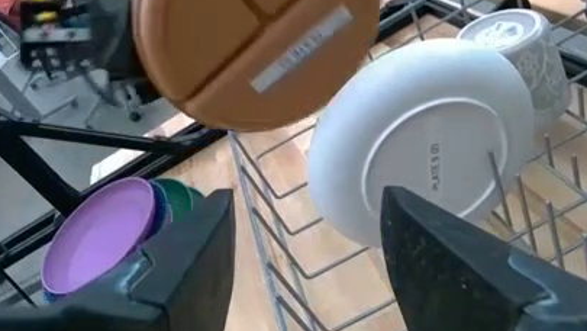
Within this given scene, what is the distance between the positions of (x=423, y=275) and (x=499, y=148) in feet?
1.024

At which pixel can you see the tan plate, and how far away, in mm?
(250, 5), 303 mm

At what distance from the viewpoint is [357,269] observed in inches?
20.24

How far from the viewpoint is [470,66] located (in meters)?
0.344

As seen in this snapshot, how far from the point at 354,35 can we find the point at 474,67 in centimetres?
9.0

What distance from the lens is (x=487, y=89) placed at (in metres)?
0.351

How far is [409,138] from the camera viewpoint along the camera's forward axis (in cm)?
34.4

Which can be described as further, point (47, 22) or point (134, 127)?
point (134, 127)

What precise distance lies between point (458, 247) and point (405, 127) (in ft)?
0.882

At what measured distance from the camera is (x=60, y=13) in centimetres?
36.0

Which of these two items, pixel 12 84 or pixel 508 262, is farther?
pixel 12 84

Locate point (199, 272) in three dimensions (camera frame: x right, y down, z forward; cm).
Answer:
(-1.5, 1.7, 7.6)

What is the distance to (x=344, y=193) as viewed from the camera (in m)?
0.357

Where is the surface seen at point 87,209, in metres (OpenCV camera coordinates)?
(-0.322, 0.069, 0.726)

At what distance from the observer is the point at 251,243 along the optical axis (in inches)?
24.16

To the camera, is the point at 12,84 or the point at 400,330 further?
the point at 12,84

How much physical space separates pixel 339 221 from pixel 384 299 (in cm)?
14.4

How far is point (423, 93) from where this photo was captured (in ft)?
1.107
